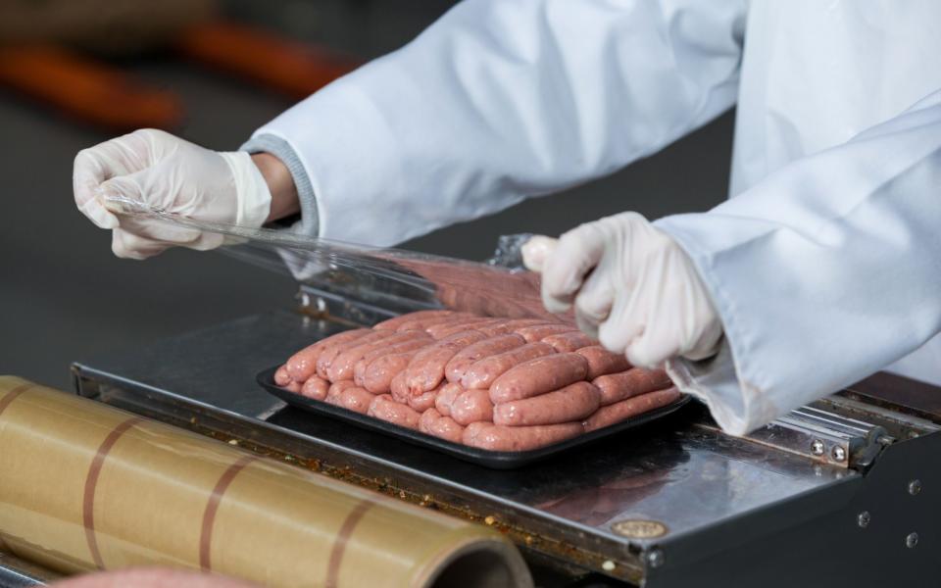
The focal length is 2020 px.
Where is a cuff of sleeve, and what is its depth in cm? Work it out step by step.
Location: (725, 365)
Endpoints: (668, 218), (745, 433)
Span in pixels = √((745 - 668)² + (433 - 218)²) = 228 px
Actual span ≈ 14.5 cm
Depth = focal length × actual span / span in pixels = 2020 × 14.5 / 228 = 128.5 cm
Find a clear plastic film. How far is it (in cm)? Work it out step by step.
Location: (380, 268)
Endpoints: (118, 205), (565, 318)
Span in pixels = √((565 - 118)² + (318 - 205)²) = 461 px
Actual span ≈ 33.5 cm
Depth = focal length × actual span / span in pixels = 2020 × 33.5 / 461 = 146.8 cm
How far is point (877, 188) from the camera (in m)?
1.32
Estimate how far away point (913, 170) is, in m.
1.33
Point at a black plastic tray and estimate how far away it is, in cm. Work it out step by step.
Location: (456, 448)
Endpoints: (259, 383), (679, 407)
Span in pixels = √((679 - 259)² + (407 - 383)²) = 421 px
Actual span ≈ 28.2 cm
Depth = focal length × actual span / span in pixels = 2020 × 28.2 / 421 = 135.3 cm
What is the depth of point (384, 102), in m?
1.69
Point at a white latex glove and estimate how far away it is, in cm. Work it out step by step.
Location: (628, 289)
Endpoints: (532, 238), (718, 340)
Span in pixels = √((718 - 532)² + (340 - 238)²) = 212 px
Actual span ≈ 13.0 cm
Depth = focal length × actual span / span in pixels = 2020 × 13.0 / 212 = 123.9 cm
